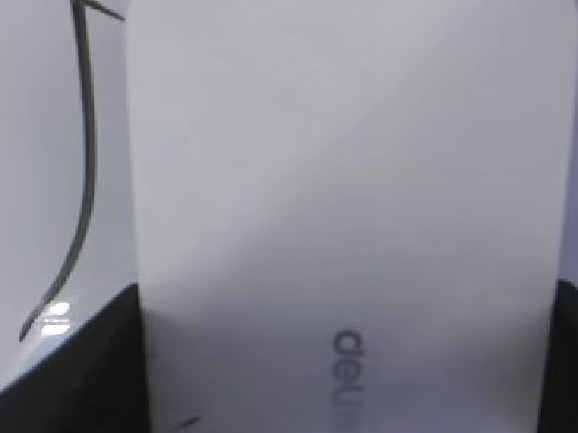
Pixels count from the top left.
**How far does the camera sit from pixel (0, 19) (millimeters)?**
133 millimeters

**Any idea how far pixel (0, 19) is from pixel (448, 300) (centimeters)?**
9.3 centimeters

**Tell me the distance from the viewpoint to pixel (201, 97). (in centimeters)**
9.6 centimeters

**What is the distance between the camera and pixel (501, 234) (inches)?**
3.9 inches

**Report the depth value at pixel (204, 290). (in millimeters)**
105 millimeters

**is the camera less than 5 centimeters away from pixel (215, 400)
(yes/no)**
no

